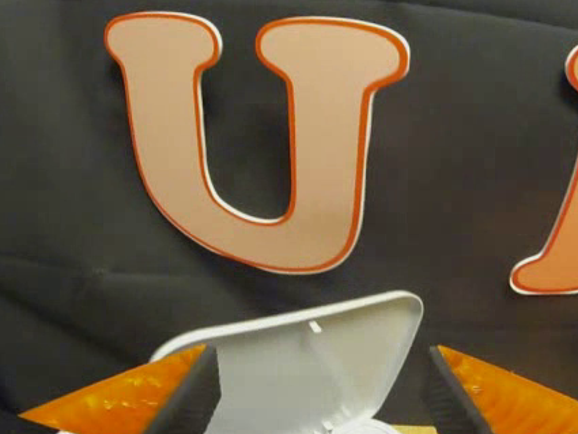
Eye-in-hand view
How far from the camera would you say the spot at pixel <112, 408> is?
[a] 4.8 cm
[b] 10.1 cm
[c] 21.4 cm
b
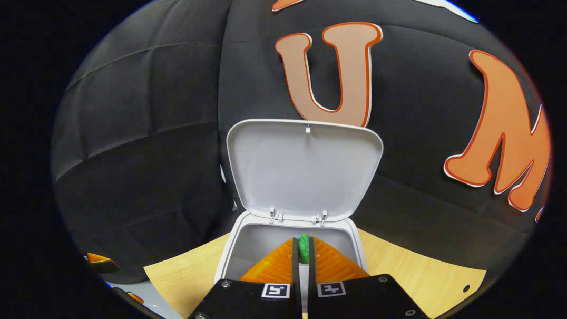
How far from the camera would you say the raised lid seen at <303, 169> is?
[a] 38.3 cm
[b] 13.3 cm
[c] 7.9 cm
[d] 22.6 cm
d
